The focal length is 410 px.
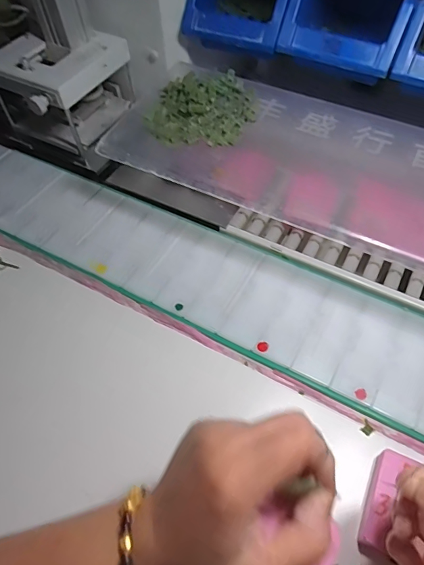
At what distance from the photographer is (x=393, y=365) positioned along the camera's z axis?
37.7cm

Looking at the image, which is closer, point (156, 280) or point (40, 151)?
point (156, 280)

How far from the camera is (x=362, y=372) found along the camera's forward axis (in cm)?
37.4

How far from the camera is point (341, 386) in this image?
1.209 feet

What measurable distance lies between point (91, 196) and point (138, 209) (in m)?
0.065

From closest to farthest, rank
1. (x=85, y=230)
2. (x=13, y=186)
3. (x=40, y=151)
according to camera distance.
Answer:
(x=85, y=230)
(x=13, y=186)
(x=40, y=151)

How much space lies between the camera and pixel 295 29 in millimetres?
446

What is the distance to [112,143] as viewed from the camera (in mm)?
435

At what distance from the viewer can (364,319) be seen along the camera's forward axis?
404 mm

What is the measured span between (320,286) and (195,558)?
11.33 inches

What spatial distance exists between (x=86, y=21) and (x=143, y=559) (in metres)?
0.569

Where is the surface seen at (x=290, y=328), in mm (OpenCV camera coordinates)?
(77, 45, 403)

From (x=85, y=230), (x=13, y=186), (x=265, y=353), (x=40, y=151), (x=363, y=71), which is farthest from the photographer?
(x=40, y=151)

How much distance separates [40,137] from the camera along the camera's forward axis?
58.2 cm

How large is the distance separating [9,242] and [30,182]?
9.4 cm

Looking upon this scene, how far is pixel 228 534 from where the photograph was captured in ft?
0.636

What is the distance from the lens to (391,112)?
638 millimetres

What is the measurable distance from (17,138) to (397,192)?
1.639 feet

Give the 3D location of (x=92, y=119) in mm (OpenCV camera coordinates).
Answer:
(-164, -226, 583)

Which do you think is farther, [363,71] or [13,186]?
[13,186]

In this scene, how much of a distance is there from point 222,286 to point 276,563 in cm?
27.1

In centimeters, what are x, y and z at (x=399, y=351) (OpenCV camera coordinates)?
(17.6, 6.5, 38.3)

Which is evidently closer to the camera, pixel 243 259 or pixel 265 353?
pixel 265 353
